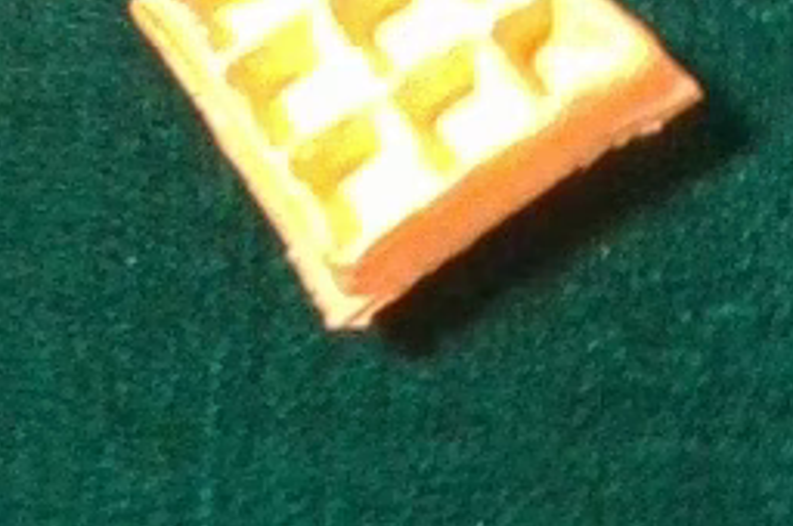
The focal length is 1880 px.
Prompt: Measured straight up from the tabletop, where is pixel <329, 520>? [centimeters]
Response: ~0.0cm

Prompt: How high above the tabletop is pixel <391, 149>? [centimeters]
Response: ~3.2cm

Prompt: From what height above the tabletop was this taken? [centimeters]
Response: ~37.8cm

